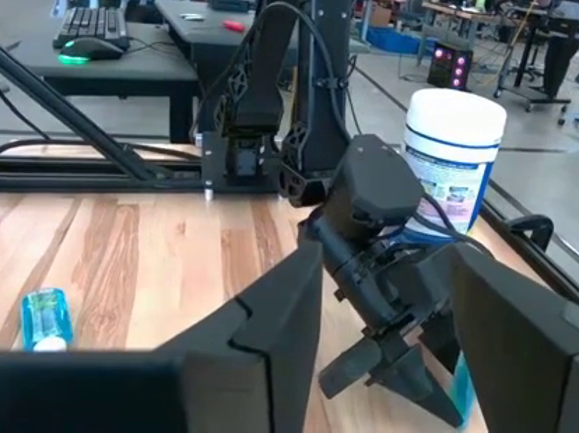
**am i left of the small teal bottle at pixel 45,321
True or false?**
false

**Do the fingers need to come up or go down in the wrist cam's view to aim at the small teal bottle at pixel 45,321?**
down

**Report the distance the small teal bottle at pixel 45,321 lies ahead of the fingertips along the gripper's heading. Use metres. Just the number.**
0.228

